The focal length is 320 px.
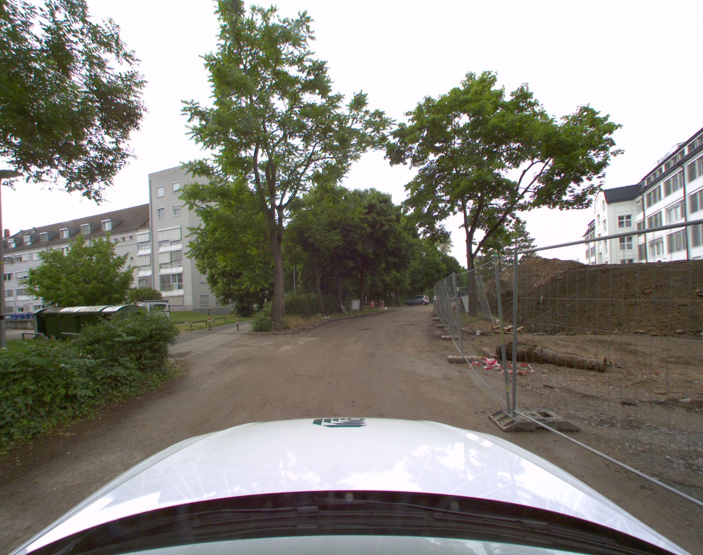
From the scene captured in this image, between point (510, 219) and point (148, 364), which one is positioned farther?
point (510, 219)

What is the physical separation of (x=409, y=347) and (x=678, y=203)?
57.7 m

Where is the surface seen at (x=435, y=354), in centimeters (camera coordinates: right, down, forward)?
(208, 193, 808)

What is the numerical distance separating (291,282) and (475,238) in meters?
16.6

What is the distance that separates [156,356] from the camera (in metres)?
5.93

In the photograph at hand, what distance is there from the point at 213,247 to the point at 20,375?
11.3 m

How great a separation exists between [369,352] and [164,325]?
16.8 ft

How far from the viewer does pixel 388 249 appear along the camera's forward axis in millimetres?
26381

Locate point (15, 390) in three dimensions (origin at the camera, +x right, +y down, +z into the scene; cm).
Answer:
(-360, 119, 314)

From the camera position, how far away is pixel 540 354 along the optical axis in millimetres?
6734

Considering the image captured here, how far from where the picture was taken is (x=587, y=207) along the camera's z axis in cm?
1198

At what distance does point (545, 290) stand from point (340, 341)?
423 inches

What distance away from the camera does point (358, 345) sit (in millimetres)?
9879

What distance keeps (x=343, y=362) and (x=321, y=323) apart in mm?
10779

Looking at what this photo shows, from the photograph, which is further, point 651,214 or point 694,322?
point 651,214

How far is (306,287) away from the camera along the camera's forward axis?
81.3 ft

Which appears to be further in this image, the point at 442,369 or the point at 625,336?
the point at 625,336

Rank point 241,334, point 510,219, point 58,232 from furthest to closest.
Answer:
point 58,232 > point 510,219 > point 241,334

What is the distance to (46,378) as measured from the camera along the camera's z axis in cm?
357

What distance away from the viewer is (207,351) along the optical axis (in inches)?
373

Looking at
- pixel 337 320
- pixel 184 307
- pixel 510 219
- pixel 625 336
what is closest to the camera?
pixel 625 336

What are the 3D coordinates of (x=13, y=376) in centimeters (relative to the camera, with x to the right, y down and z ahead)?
(-367, 106, 319)

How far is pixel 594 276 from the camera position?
1329cm
